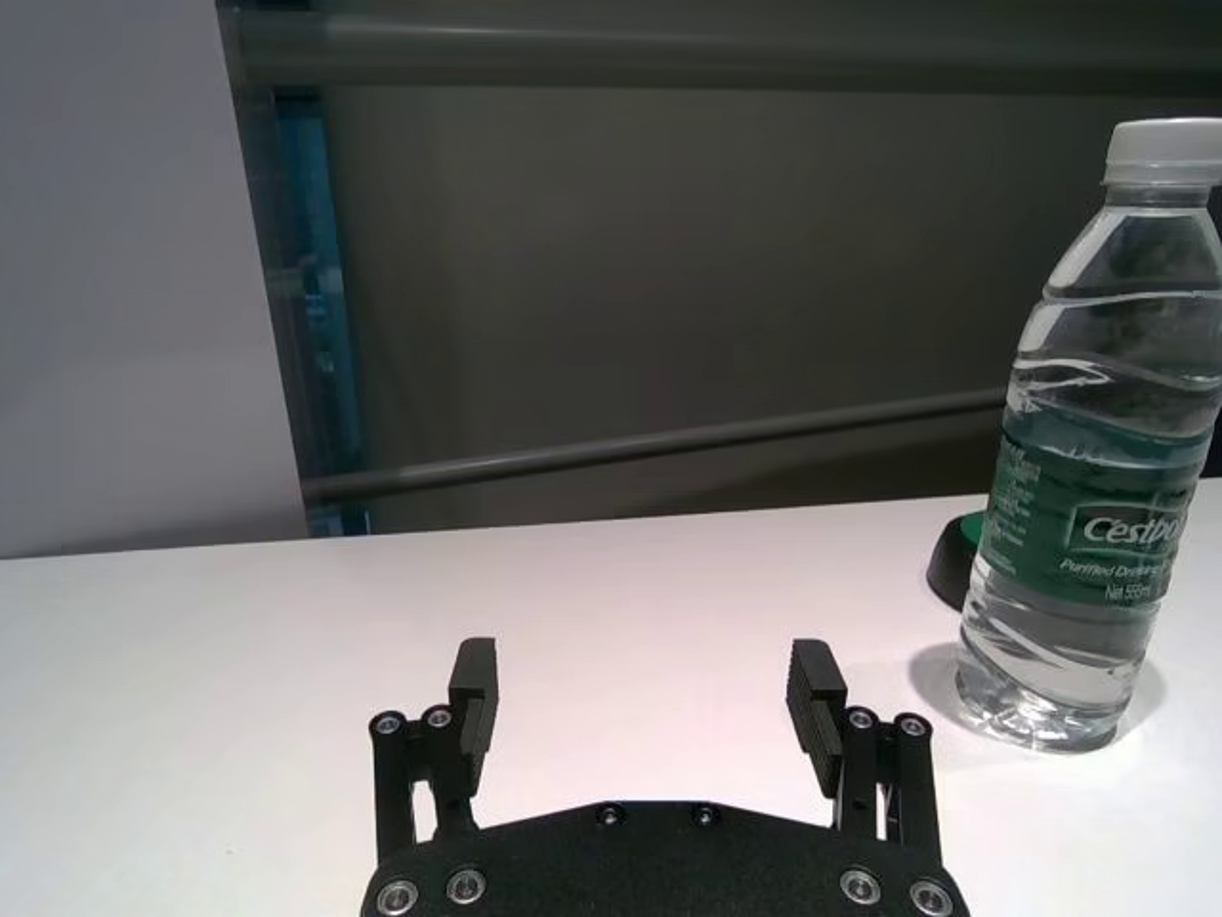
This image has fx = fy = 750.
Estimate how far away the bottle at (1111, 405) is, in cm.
26.5
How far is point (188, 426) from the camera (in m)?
0.459
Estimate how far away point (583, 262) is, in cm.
87.1
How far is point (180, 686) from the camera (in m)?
0.336
